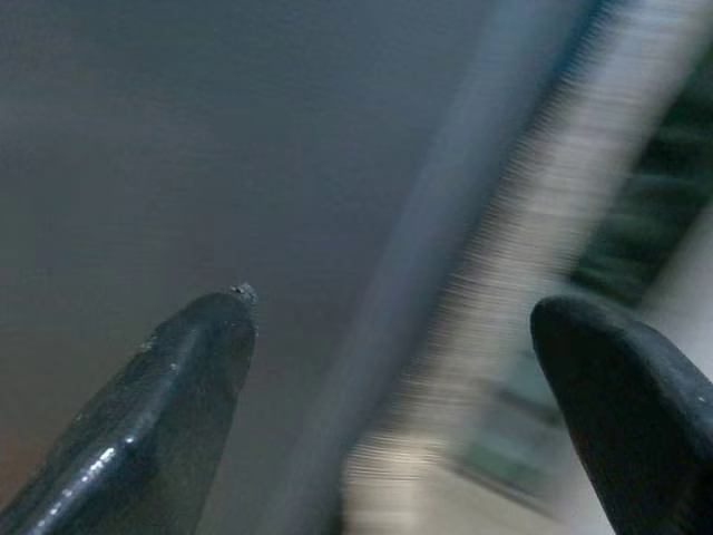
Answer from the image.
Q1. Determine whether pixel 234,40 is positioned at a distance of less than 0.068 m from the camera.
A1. no

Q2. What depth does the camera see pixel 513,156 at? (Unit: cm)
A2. 16.1

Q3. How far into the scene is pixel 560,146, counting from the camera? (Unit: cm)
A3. 16.4

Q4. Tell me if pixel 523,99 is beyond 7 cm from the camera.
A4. yes

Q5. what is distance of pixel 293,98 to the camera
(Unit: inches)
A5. 6.5

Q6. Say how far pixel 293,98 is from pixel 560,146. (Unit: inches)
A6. 3.9

